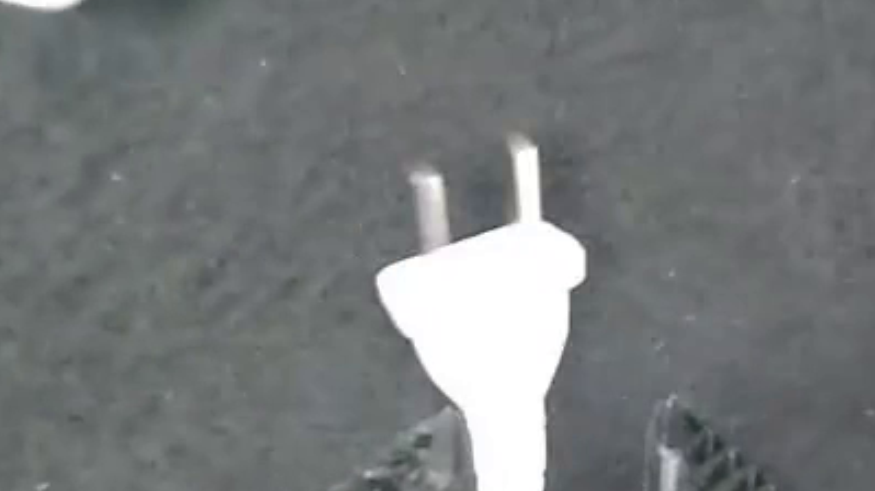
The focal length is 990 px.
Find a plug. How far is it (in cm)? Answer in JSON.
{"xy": [481, 305], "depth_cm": 12.7}
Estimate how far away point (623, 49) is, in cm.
12.9
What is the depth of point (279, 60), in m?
0.121
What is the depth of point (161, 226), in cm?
12.4
